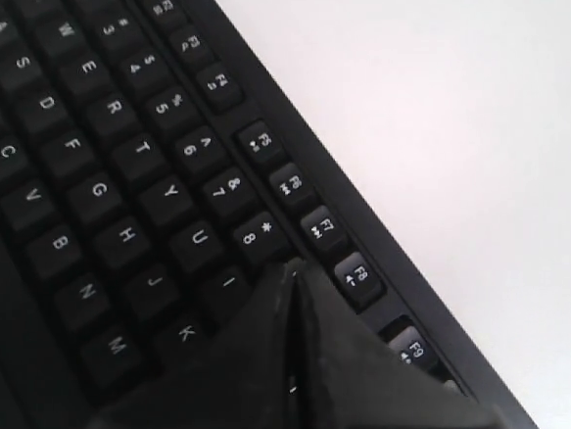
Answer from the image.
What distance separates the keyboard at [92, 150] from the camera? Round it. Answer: Looks like 17 centimeters.
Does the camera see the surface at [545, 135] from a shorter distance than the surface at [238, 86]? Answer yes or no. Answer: No.
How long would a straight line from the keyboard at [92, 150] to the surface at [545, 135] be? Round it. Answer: Close to 18 centimeters.
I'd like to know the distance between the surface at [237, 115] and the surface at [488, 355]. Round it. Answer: Somewhere around 13 centimeters.
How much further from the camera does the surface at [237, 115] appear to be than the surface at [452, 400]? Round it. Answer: 11 centimeters farther.
